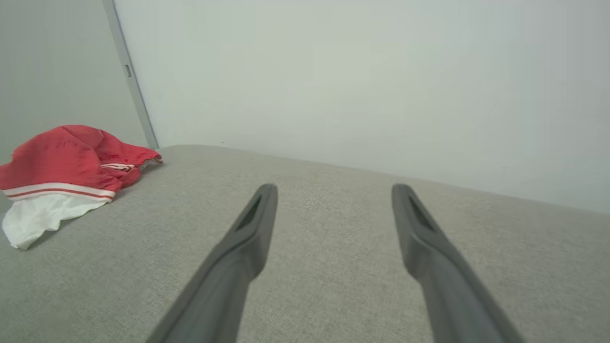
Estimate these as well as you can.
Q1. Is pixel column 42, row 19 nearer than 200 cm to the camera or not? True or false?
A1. True

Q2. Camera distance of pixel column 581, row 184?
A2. ~44.4 cm

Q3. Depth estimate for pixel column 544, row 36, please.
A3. ~40.3 cm

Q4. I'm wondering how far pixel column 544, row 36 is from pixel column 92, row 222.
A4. ~71.0 cm

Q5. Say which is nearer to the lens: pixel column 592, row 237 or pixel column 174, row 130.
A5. Pixel column 592, row 237

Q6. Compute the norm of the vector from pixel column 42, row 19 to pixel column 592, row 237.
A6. ~122.0 cm

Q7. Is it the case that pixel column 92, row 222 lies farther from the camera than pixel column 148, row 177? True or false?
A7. False

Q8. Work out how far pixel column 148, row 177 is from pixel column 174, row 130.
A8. ~52.7 cm

